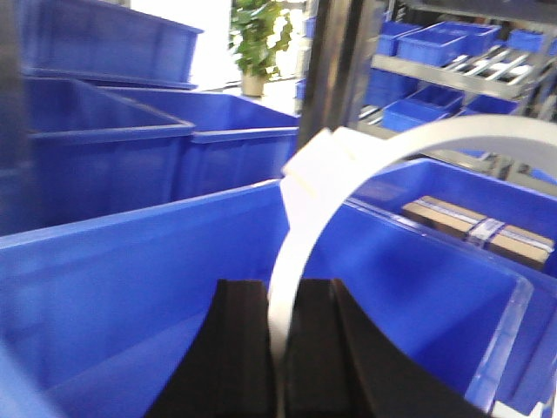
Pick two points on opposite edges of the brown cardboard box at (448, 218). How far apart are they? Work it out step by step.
True size ≈ 12.3 cm
Endpoints: (408, 203), (471, 227)
Size in pixels = √((471 - 408)² + (227 - 203)²) = 67 px
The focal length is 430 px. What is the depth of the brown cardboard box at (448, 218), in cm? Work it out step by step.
Distance = focal length · true size / size in pixels = 430 · 12.3 / 67 = 78.9 cm
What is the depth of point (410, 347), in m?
0.52
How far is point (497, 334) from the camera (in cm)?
34.1
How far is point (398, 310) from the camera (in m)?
0.53
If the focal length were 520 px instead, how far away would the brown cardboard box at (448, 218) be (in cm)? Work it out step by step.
Distance = focal length · true size / size in pixels = 520 · 12.3 / 67 = 95.5 cm
